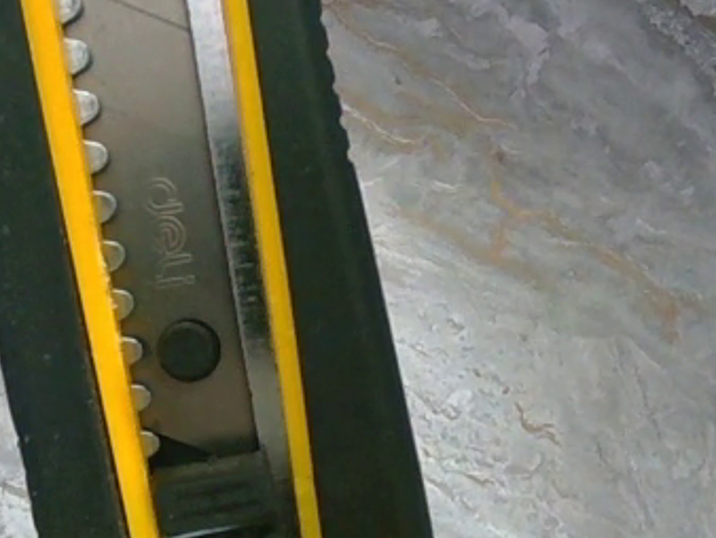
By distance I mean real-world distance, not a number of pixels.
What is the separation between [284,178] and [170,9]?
0.061 feet

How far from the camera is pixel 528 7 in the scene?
24.8 centimetres

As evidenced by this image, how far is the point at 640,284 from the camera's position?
0.244 metres

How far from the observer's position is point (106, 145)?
0.073m

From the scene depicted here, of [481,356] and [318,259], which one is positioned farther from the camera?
[481,356]

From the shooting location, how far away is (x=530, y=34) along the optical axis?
24.7cm

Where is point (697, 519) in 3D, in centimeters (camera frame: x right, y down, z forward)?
(9.5, 7.1, 24.0)

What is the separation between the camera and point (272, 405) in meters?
0.075

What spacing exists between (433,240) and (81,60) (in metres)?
0.173

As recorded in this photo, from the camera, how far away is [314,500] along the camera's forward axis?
0.070m

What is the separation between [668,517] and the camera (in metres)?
0.239

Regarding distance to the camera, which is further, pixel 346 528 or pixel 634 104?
pixel 634 104

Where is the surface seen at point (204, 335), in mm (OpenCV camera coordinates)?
(-14, 6, 74)

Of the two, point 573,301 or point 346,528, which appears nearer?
point 346,528

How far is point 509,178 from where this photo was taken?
0.242 metres

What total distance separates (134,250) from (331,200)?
19 mm

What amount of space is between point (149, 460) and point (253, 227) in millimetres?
24
